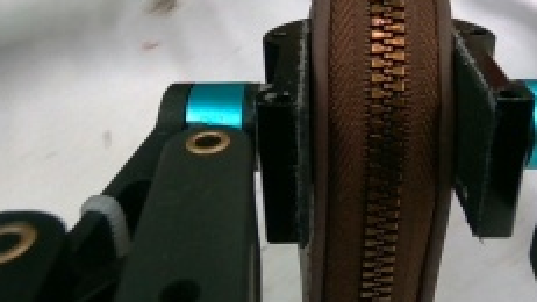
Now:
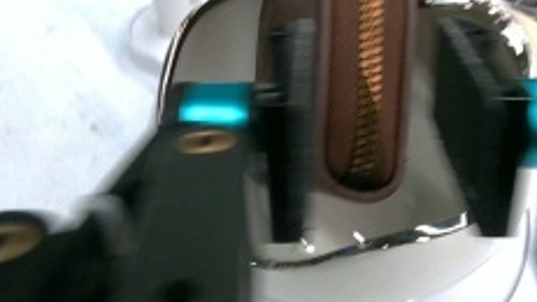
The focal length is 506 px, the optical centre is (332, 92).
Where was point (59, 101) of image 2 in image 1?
hidden
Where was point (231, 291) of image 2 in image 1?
on the gripper
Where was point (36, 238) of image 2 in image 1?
on the gripper
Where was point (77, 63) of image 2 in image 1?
hidden
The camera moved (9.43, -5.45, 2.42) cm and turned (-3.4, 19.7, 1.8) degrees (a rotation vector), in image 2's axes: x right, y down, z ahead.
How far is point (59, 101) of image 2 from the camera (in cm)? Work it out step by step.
Same point in image 1: hidden, so can't triangulate
Depth ~ 27.0 cm
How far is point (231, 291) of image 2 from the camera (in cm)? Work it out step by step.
Same point in image 1: it moves with the camera, so can't triangulate
Depth ~ 5.0 cm
